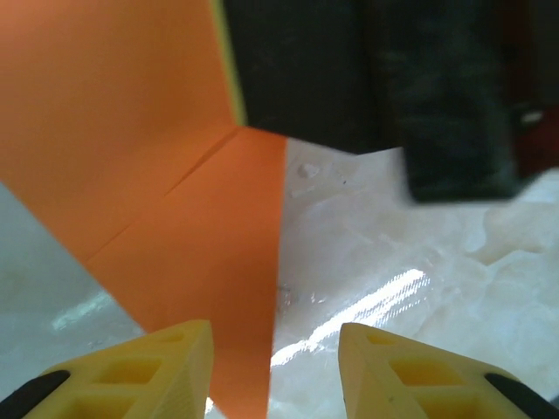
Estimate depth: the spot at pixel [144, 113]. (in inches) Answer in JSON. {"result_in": 5.7}
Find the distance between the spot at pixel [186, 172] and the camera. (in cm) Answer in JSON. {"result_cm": 14.7}
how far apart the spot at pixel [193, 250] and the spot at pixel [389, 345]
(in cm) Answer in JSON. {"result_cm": 9.5}
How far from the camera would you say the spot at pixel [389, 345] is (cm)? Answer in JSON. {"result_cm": 7.5}
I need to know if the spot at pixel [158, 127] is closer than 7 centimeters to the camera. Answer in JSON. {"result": false}
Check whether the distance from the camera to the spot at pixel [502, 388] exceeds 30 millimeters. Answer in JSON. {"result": true}
